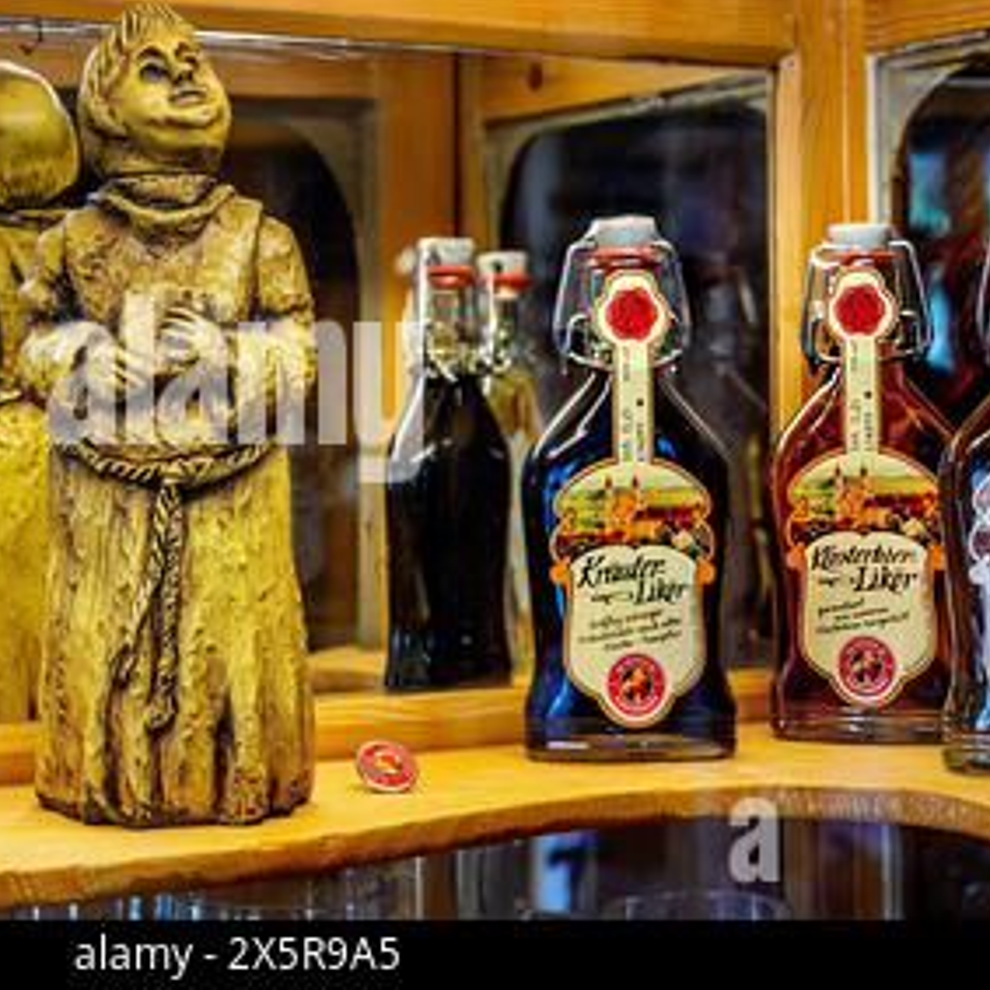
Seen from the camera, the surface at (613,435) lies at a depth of 56.4 inches.
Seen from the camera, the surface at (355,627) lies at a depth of 59.1 inches.
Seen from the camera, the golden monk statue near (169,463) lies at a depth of 50.3 inches.
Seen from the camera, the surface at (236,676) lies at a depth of 50.4 inches.
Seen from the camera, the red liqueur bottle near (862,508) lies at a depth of 57.1 inches.
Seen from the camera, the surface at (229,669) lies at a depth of 50.4 inches.
